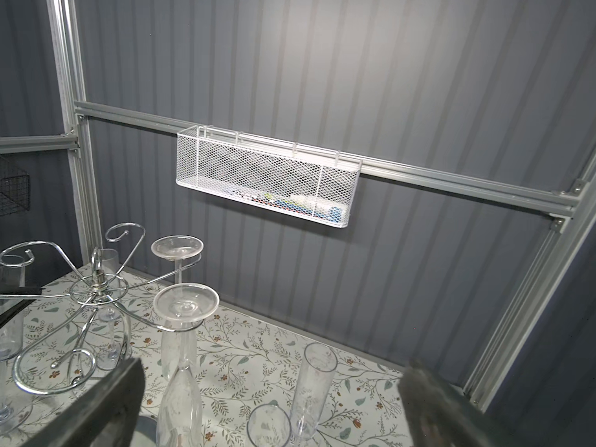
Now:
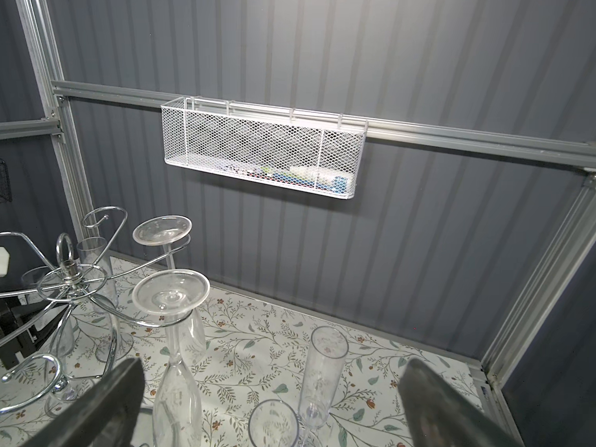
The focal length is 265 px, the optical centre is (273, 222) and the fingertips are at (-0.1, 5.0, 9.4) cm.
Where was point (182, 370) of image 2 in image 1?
[187, 376]
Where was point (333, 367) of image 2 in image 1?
[324, 381]
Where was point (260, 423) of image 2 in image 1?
[258, 422]
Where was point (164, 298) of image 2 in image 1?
[179, 307]
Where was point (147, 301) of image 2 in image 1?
[166, 309]
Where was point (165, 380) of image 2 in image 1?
[171, 384]
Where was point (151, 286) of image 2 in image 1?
[168, 297]
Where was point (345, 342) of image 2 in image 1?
[335, 362]
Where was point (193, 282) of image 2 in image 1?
[204, 295]
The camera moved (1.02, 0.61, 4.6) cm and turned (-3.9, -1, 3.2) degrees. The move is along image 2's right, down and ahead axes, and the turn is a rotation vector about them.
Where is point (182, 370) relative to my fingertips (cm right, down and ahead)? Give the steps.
In image 1: (187, 376)
Lens distortion: small
With the camera's turn undone = (187, 376) rotated by (3.9, 1, -3.2) degrees = (203, 356)
Parallax in x = 203 - 182 = 21 px
Pixels from centre = 203 - 273 = -70 px
Depth = (focal length × move right - pixels from centre × move ahead) / parallax = (265 × 1.02 - (-70) × 4.6) / 21 = (270.3 - (-322)) / 21 = 592.3 / 21 = 28.2 cm
Right of the camera ≈ -9.7 cm
Down from the camera ≈ 14.8 cm
Offset = (right, down, depth) - fingertips = (-9.7, 14.8, 28.2) - (-0.1, 5.0, 9.4) = (-9.6, 9.8, 18.8) cm
Would the fingertips close on that exact spot? no
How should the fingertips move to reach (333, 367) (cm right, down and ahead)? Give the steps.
In image 1: (324, 381)
Lens distortion: small, but non-square pixels can throw off triangulation
Depth ≈ 31.6 cm
Right of the camera ≈ 7.2 cm
Down from the camera ≈ 16.3 cm
Offset = (right, down, depth) - fingertips = (7.2, 16.3, 31.6) - (-0.1, 5.0, 9.4) = (7.3, 11.3, 22.2) cm
Would the fingertips close on that exact spot? no
